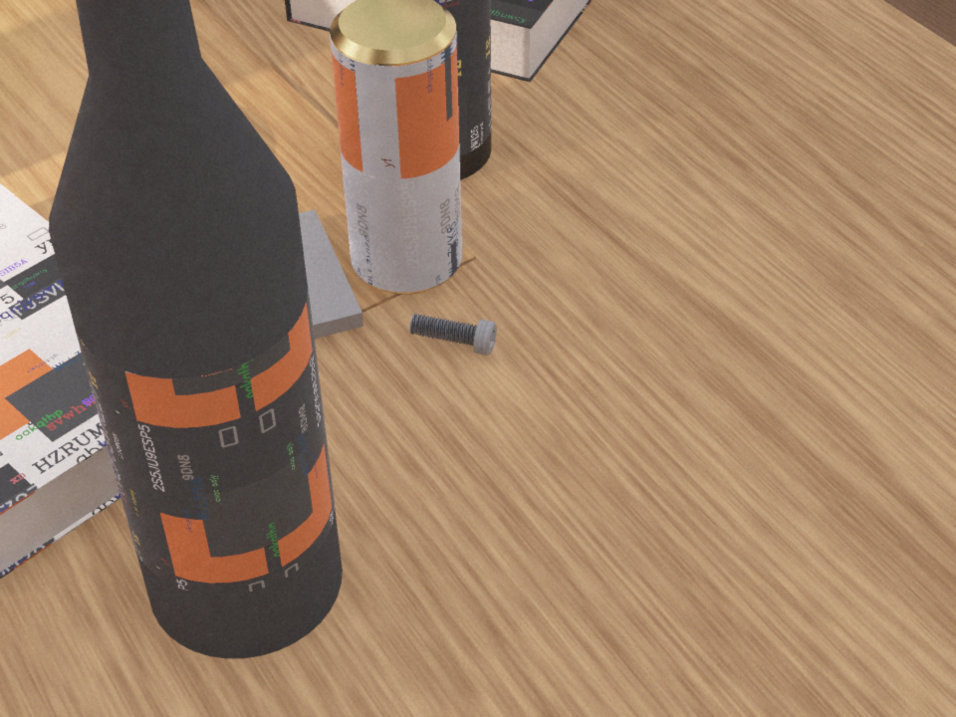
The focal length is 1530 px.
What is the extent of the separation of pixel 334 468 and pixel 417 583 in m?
0.070

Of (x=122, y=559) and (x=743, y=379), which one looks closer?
(x=122, y=559)

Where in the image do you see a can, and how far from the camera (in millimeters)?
(399,141), 648 millimeters

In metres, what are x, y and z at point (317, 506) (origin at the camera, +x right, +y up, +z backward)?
(-0.058, -0.053, -0.546)

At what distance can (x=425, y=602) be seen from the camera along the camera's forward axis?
1.940 feet

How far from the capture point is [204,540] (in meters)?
0.524

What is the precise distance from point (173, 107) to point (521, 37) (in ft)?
1.398

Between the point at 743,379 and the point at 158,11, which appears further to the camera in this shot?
the point at 743,379

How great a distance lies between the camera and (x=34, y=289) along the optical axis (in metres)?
0.672

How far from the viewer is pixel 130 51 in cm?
41.3

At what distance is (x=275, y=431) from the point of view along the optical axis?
0.501 m

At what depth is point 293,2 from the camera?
0.879 m

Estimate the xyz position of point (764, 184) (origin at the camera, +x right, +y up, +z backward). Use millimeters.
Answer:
(145, 88, -774)

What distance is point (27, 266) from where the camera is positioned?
2.240ft

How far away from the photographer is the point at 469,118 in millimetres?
753

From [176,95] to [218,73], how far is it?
434 millimetres

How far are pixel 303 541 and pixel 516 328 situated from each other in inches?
7.51

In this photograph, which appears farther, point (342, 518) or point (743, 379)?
point (743, 379)
